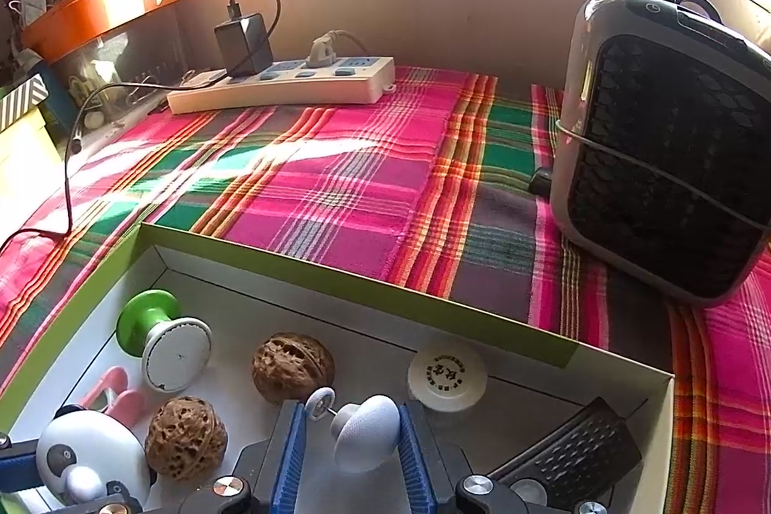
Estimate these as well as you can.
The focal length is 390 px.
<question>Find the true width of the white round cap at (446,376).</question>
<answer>26 millimetres</answer>
